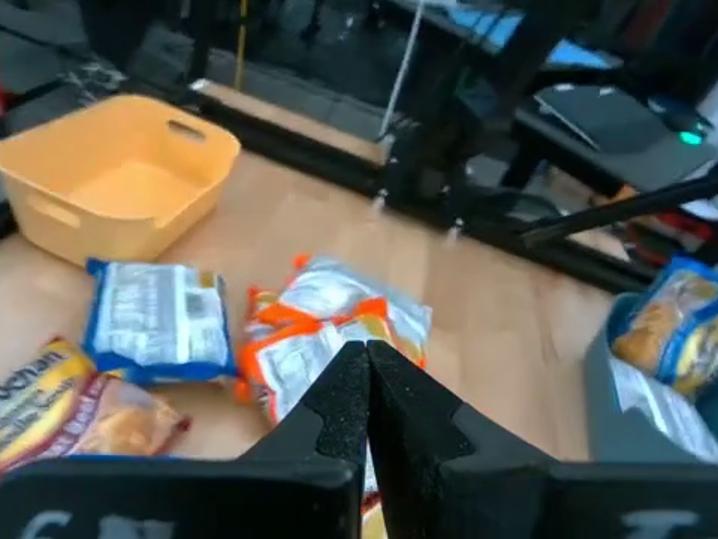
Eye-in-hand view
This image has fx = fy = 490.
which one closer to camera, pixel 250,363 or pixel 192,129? Pixel 250,363
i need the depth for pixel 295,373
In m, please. Around 0.336m
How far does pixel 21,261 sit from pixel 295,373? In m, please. Around 0.263m
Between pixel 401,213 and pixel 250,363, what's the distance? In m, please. Around 0.374m
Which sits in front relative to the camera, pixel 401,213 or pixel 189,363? Pixel 189,363
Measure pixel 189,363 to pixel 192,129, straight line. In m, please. Around 0.298m
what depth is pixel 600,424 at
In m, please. Around 0.447m
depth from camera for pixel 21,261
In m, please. Around 0.390m
